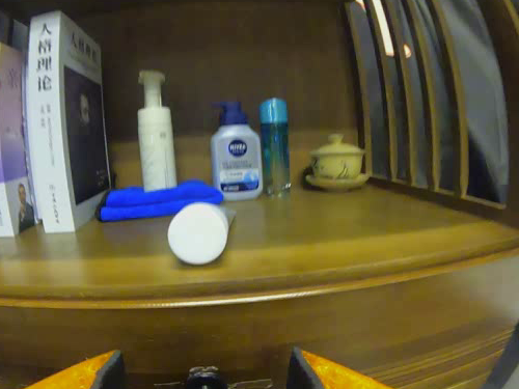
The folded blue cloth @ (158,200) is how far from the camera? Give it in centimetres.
Maybe 35.9 centimetres.
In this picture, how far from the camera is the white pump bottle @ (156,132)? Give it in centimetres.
The depth is 39.5 centimetres.
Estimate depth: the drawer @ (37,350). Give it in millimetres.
The drawer @ (37,350) sits about 184 millimetres away.
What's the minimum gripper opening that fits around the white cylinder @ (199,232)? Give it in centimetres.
I'd say 3.7 centimetres.
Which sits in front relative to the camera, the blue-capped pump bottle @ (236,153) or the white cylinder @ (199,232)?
Should be the white cylinder.
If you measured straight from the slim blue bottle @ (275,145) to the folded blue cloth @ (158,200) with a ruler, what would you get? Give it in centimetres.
It's about 17.1 centimetres.
